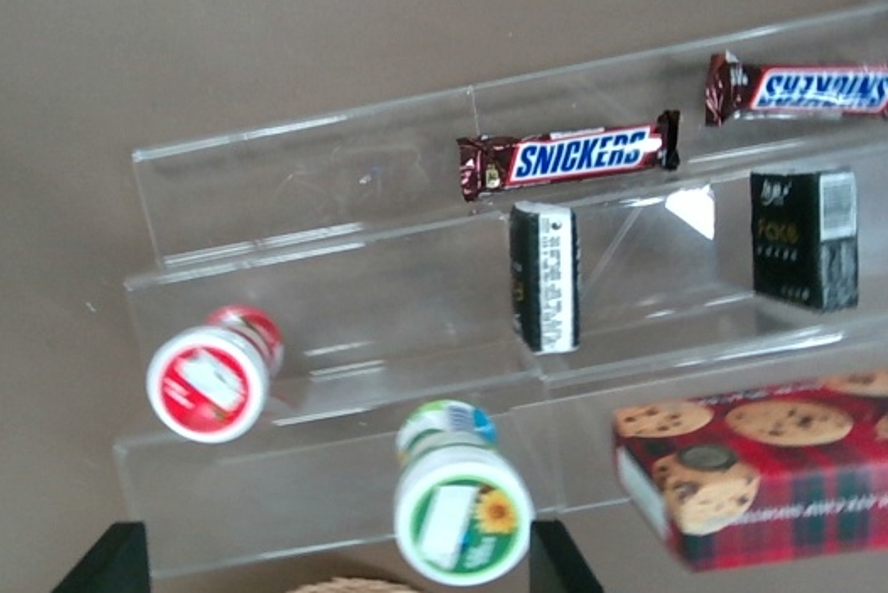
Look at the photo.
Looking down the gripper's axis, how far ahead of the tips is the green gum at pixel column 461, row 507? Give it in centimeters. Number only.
9.9
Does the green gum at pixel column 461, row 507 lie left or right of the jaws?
right
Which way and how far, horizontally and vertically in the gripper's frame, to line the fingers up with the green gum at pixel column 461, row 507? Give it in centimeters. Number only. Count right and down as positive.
[4.0, 4.1]
